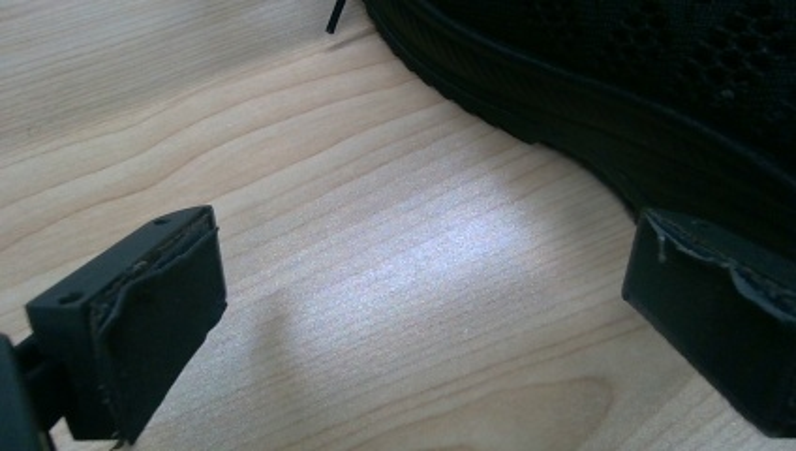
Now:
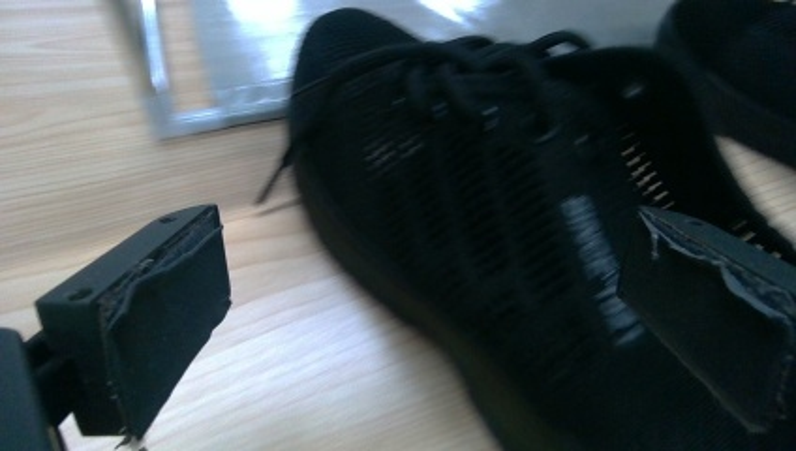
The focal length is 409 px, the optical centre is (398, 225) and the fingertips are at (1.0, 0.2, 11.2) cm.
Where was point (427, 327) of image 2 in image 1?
[569, 143]
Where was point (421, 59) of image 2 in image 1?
out of view
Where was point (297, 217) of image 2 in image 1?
[375, 47]
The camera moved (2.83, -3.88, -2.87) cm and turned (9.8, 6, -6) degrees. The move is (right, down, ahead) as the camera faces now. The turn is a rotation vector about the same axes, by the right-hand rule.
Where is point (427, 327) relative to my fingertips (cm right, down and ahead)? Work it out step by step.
Match in image 1: (569, 143)
Lens distortion: small
Without the rotation = (569, 143) rotated by (-9.8, -6, 6) degrees = (522, 231)
Disparity in y = 231 − 327 = -96 px
Pixels from centre = 231 − 225 = 6 px
Depth = (focal length × move down − pixels from centre × move ahead) ÷ disparity = (409 × (-3.88) − 6 × (-2.87)) ÷ (-96) = (-1586.92 − (-17.22)) ÷ (-96) = -1569.7 ÷ (-96) = 16.4 cm
Right of the camera = (x − centre x) × depth ÷ focal length = (427 − 398) × 16.4 ÷ 409 = 1.2 cm
Down from the camera = (y − centre y) × depth ÷ focal length = (327 − 225) × 16.4 ÷ 409 = 4.1 cm
From the fingertips = (right, down, depth) − fingertips = (1.2, 4.1, 16.4) − (1.0, 0.2, 11.2) = (0.2, 3.9, 5.2) cm
If I closed now, would that point be between the fingertips? no
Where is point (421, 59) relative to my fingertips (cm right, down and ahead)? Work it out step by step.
Match in image 1: out of view, so can't triangulate
Depth by eye ≈ 16.8 cm
Right of the camera = (x − centre x) × depth ÷ focal length = (421 − 398) × 16.8 ÷ 409 = 0.9 cm
Down from the camera = (y − centre y) × depth ÷ focal length = (59 − 225) × 16.8 ÷ 409 = -6.8 cm
From the fingertips = (right, down, depth) − fingertips = (0.9, -6.8, 16.8) − (1.0, 0.2, 11.2) = (-0.1, -7.0, 5.6) cm
If I closed now, would that point be between the fingertips? no
